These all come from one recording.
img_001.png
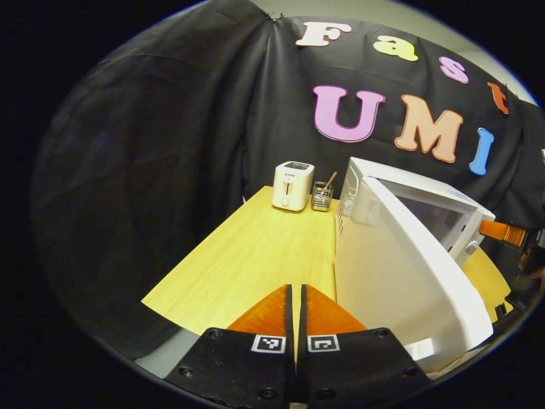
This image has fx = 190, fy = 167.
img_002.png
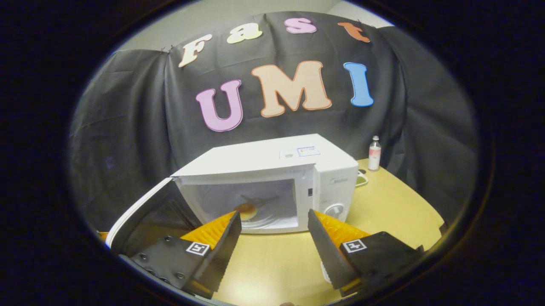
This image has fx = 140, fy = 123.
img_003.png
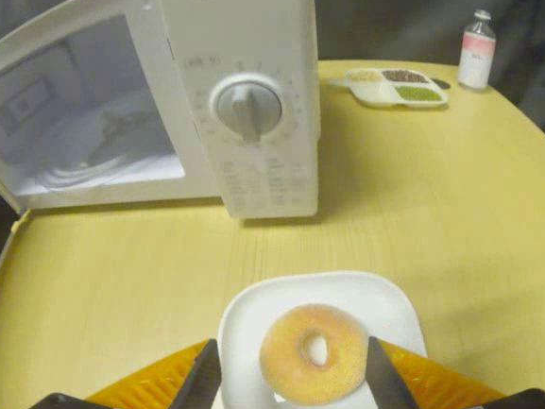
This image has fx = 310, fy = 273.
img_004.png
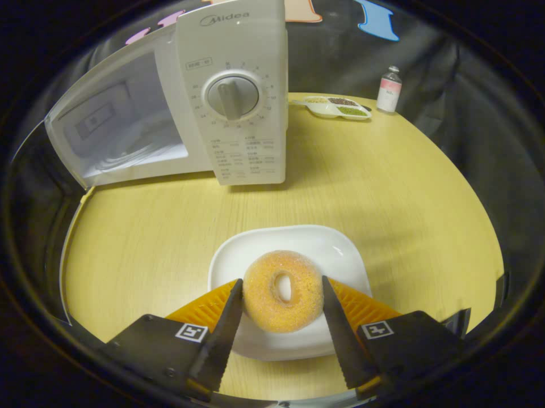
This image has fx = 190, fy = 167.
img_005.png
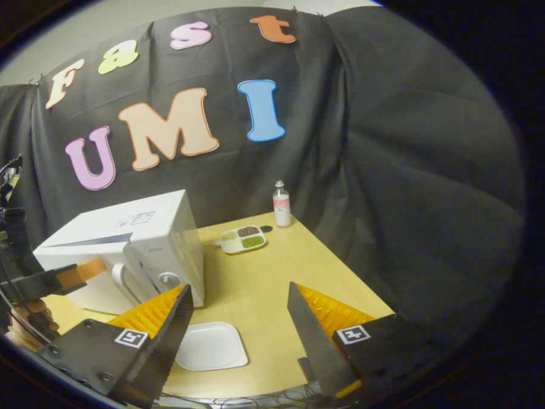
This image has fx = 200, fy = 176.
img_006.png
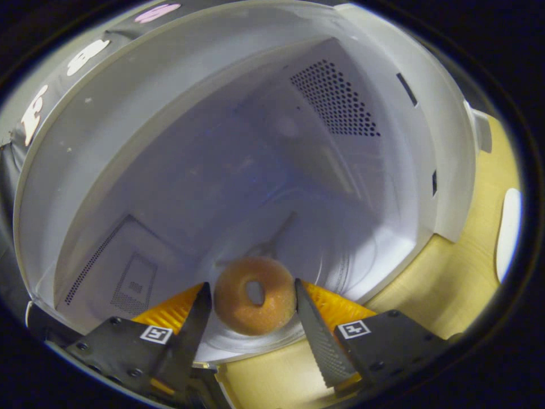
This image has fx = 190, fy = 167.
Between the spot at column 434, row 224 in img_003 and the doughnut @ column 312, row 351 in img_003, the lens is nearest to the doughnut @ column 312, row 351 in img_003.
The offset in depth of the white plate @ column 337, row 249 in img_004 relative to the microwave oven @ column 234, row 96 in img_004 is 45 mm.
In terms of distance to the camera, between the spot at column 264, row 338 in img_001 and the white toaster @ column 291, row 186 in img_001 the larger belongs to the white toaster @ column 291, row 186 in img_001.
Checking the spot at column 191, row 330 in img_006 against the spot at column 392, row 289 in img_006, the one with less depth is the spot at column 191, row 330 in img_006.
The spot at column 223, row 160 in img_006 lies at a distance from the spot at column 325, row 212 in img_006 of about 174 mm.
